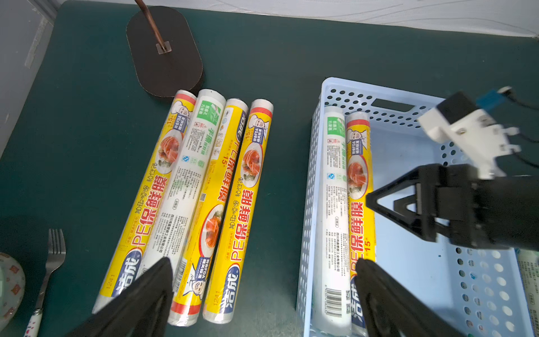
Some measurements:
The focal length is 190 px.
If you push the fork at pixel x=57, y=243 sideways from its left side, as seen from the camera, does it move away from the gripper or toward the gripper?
Toward the gripper
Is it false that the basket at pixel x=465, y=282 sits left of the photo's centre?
Yes
